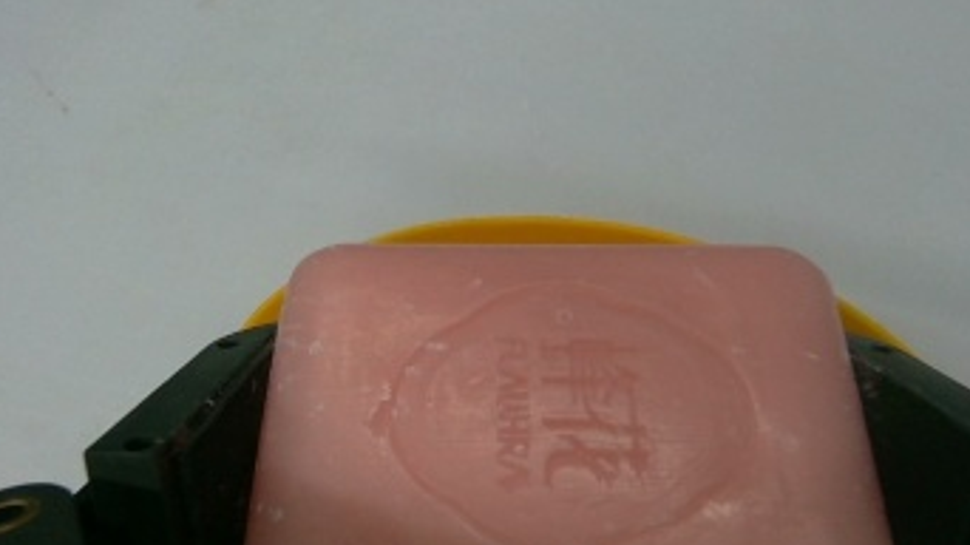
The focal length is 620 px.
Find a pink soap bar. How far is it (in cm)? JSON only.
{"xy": [565, 466], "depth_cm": 7.1}
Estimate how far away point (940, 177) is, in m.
0.163
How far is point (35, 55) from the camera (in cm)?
25.7
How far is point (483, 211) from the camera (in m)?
0.187
